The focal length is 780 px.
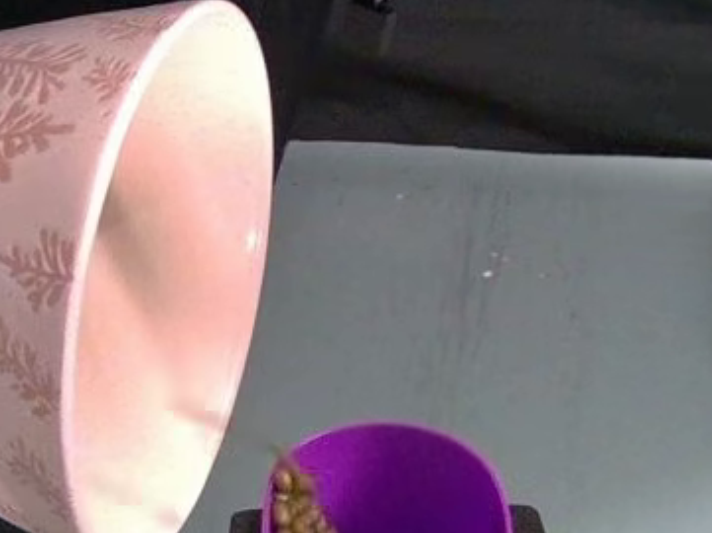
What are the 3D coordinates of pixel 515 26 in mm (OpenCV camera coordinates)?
(177, -268, 867)

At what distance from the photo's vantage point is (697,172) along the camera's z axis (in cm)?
93.4

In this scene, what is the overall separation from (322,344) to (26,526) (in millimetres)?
681

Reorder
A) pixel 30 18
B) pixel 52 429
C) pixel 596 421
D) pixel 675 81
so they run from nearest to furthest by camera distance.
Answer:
pixel 52 429
pixel 30 18
pixel 596 421
pixel 675 81

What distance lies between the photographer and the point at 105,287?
0.805ft

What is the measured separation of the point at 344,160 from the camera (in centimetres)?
95.2

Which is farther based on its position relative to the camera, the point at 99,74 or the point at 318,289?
the point at 318,289

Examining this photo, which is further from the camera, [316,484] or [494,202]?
[494,202]

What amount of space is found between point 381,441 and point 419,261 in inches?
28.25

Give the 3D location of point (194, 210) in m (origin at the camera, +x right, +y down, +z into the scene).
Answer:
(-0.051, -0.018, 0.245)

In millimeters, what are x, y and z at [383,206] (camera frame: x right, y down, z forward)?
(32, -71, 918)

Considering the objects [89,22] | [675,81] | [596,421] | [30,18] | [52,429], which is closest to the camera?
[52,429]

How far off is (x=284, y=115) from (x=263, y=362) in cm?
33.5

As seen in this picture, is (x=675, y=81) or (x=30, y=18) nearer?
(x=30, y=18)

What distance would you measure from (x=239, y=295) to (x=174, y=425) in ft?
0.153

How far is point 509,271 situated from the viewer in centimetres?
87.2

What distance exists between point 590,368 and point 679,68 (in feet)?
1.135

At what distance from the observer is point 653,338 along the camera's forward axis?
83.2cm

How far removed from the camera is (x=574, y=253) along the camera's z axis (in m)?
0.883

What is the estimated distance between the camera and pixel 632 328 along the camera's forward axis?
83.7cm

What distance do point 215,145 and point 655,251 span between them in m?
0.752

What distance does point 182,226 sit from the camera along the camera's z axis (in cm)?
24.6

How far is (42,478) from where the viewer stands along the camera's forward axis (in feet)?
0.442
